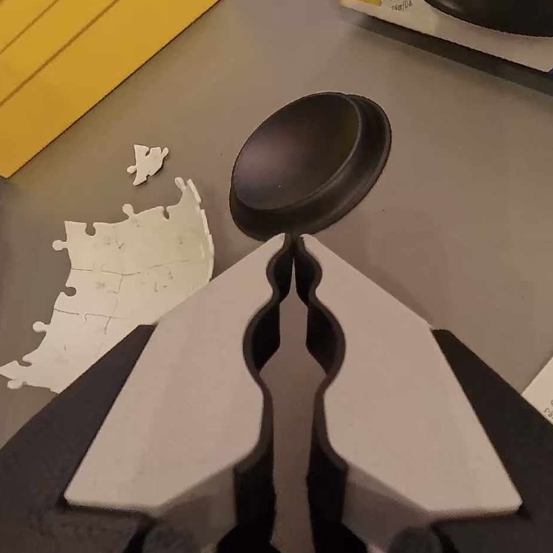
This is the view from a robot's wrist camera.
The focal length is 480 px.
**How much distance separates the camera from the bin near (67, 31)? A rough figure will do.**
15 inches

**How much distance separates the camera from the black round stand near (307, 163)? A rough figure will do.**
9 inches

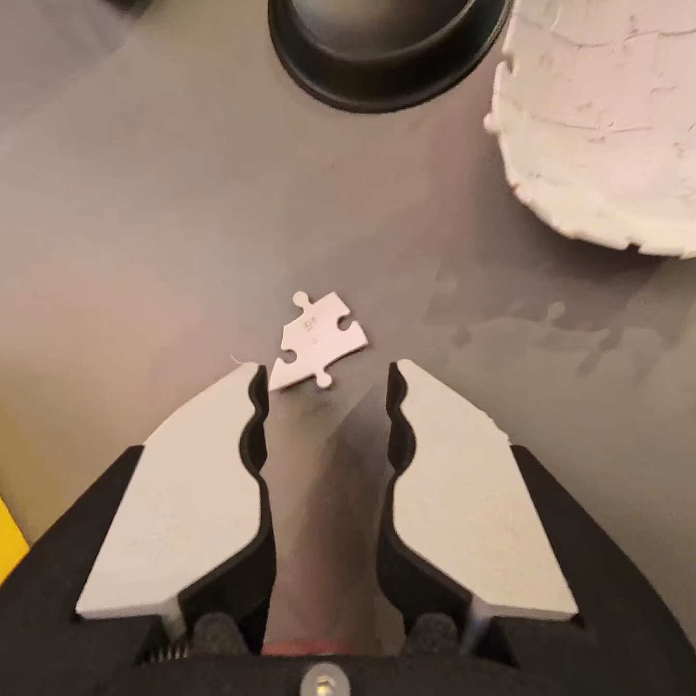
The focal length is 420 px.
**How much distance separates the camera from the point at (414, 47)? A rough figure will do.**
6 inches

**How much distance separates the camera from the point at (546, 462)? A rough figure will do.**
6 inches

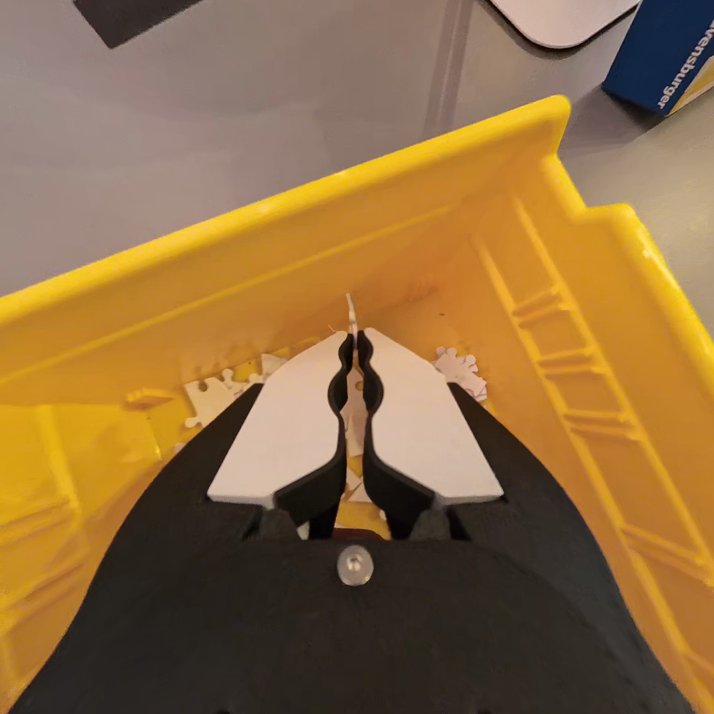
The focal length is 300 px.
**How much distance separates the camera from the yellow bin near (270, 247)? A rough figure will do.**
3 inches

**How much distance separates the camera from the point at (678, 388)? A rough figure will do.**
3 inches

